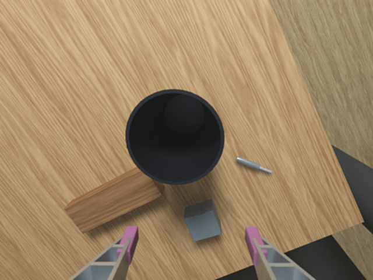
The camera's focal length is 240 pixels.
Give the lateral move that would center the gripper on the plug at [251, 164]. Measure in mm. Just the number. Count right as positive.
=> 77
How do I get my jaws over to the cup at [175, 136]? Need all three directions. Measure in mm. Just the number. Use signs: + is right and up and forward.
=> (-20, 15, 161)
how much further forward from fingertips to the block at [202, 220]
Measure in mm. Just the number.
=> 150
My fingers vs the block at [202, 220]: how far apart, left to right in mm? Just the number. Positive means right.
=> 15
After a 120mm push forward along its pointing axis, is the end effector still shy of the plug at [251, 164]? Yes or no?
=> Yes
